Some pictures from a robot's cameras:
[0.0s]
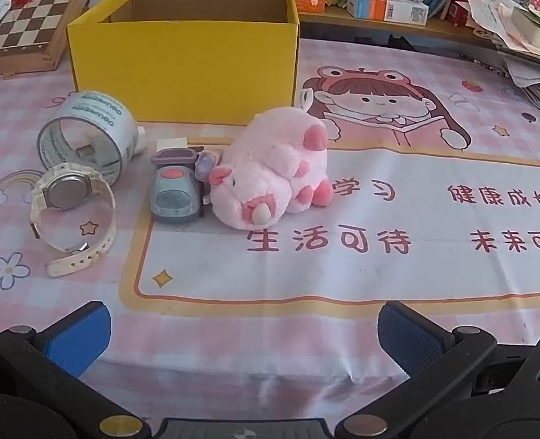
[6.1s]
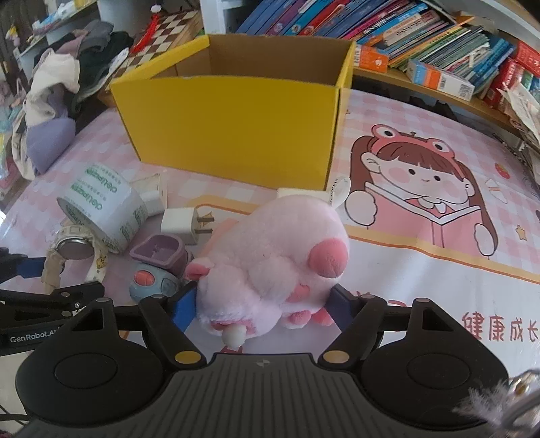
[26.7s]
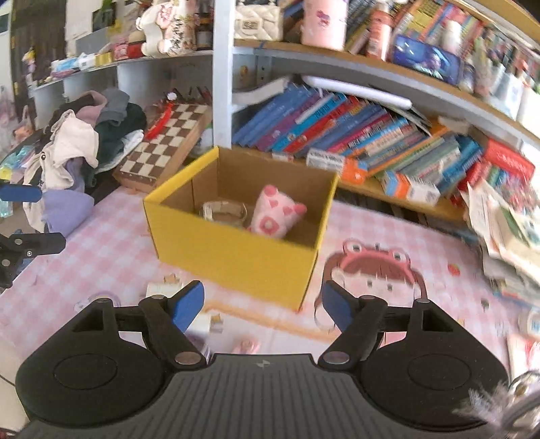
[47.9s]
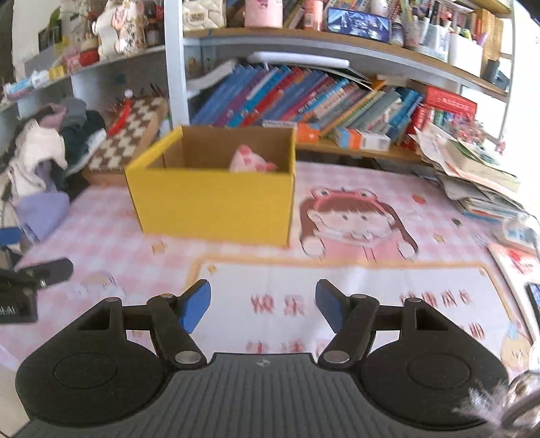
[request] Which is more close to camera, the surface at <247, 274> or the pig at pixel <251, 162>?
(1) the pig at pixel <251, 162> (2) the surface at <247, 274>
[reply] (2) the surface at <247, 274>
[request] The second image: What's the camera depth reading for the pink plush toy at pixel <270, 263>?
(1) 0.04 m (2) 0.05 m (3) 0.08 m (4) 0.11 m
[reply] (4) 0.11 m
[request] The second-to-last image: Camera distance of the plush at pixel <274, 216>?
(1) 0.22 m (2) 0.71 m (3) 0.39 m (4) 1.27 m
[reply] (3) 0.39 m
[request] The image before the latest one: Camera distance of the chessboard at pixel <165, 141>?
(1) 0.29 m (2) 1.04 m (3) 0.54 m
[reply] (3) 0.54 m
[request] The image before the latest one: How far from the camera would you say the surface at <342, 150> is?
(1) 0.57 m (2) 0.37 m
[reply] (1) 0.57 m
